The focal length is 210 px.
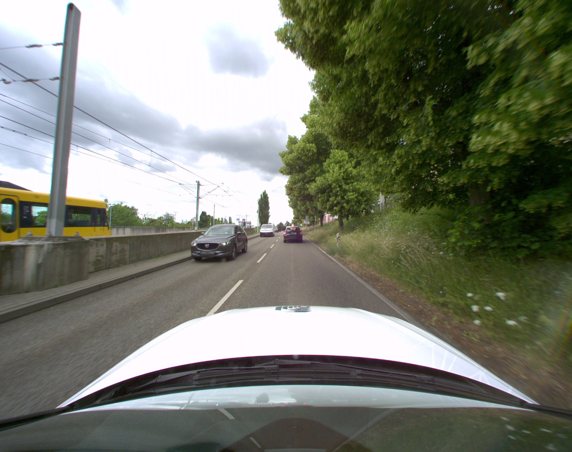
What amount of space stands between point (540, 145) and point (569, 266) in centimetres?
294

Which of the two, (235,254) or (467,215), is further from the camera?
(235,254)

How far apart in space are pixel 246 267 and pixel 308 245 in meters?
9.20

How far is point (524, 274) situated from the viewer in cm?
392

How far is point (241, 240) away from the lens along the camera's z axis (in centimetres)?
1158

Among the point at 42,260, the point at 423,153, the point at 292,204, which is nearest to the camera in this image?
the point at 423,153

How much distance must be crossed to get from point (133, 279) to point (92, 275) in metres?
1.04

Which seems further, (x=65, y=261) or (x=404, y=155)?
(x=65, y=261)

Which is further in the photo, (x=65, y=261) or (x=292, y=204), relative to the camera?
(x=292, y=204)

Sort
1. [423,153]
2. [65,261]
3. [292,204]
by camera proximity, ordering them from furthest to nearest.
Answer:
[292,204] > [65,261] > [423,153]

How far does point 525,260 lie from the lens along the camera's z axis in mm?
4141

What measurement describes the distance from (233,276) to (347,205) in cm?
1054

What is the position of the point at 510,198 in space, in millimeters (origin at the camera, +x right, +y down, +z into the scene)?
(4456, -530, 4324)

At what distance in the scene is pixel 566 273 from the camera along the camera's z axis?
3168 mm

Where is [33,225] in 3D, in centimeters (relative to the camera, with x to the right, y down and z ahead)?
(-1231, 6, 1025)

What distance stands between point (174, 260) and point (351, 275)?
23.6 feet

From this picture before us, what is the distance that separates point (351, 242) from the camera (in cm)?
947

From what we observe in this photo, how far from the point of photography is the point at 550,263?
364 cm

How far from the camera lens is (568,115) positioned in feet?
6.31

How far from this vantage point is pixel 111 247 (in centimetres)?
710

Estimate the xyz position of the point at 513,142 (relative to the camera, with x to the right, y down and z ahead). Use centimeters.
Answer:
(248, -90, 237)

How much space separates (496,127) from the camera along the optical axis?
2.26m

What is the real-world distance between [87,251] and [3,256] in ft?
4.78
